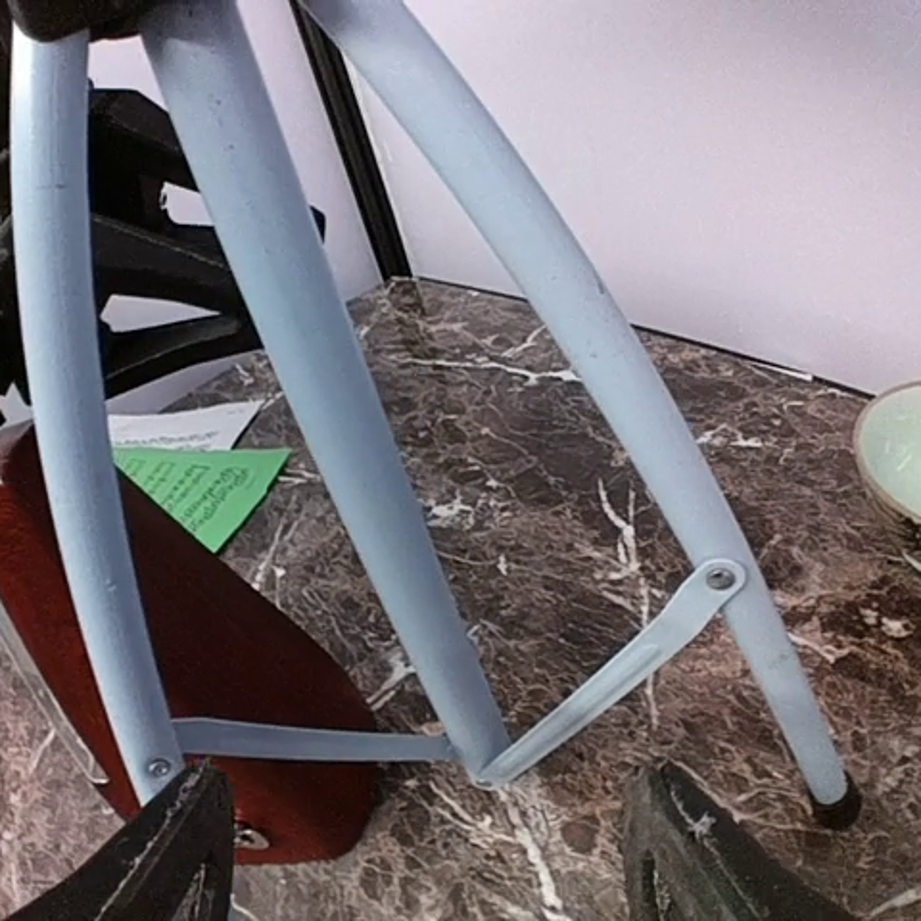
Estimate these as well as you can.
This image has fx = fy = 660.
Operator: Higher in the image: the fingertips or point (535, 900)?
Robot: the fingertips
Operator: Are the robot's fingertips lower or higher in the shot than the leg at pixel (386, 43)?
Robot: lower
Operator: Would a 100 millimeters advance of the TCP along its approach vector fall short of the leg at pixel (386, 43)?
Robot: nope
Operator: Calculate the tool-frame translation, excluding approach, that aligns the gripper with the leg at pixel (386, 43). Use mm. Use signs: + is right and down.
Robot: (-7, -110)
